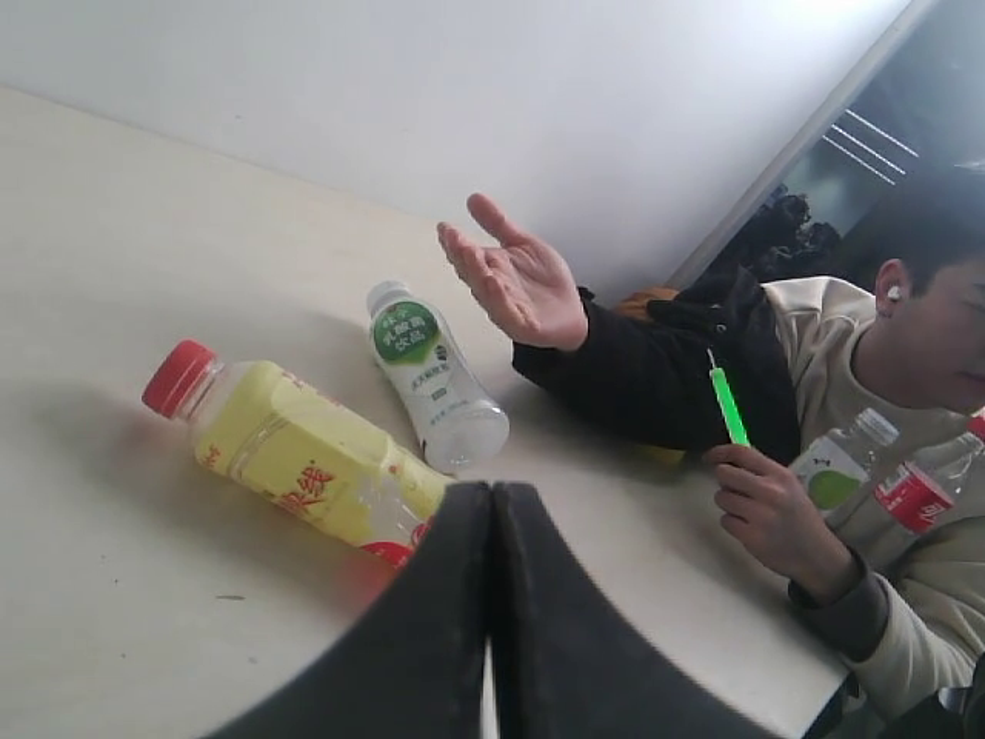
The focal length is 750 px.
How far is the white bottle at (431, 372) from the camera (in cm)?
56.3
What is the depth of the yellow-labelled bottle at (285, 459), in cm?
38.5
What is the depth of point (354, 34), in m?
0.771
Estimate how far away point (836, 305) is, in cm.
95.8
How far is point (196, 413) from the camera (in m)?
0.394
